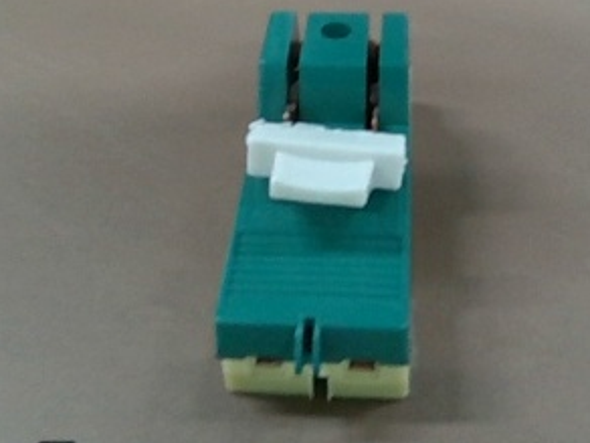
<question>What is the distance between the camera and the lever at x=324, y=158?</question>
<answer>18.7cm</answer>
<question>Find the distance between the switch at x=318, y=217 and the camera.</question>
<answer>19.3cm</answer>
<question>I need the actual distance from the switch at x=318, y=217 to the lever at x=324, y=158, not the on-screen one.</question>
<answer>1.5cm</answer>
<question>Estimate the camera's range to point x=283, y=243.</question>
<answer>18.9cm</answer>
